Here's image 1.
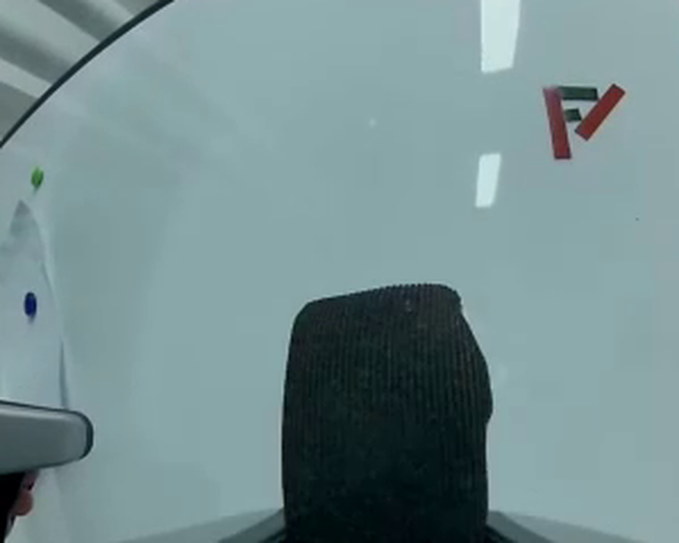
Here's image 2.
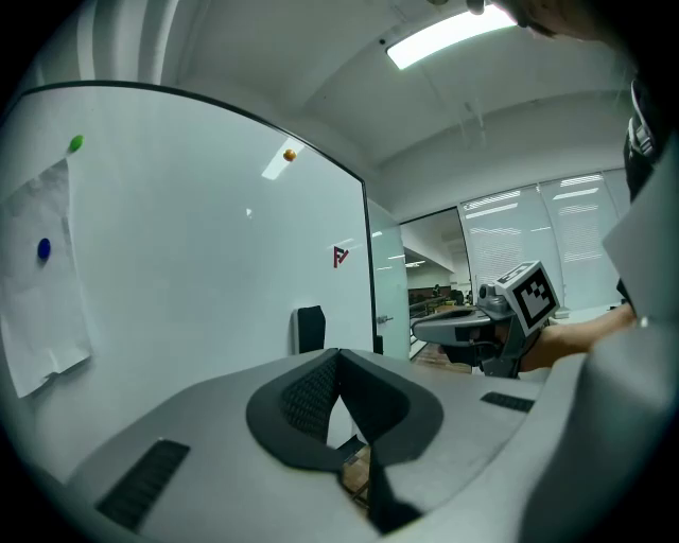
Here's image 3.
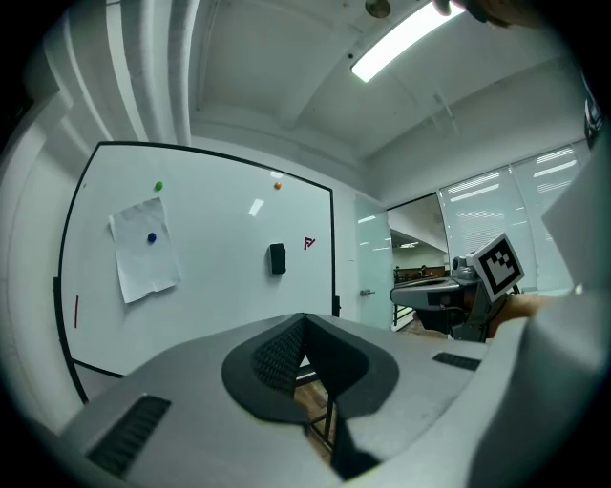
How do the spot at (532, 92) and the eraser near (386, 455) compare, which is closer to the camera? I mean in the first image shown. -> the eraser near (386, 455)
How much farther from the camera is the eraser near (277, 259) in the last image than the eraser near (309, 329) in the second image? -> 220 mm
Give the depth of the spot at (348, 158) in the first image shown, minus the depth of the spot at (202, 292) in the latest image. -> -165 mm
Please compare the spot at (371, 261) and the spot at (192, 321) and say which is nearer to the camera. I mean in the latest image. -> the spot at (192, 321)
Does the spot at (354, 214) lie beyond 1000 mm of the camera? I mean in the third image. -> yes
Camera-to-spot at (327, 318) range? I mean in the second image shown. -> 368 mm
